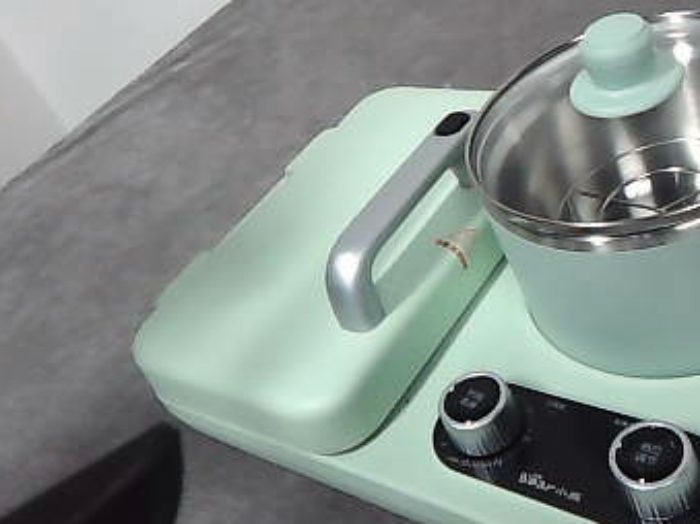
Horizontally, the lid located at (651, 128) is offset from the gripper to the right.
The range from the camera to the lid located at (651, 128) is 39 cm.
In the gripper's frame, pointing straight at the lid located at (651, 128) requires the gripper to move down.
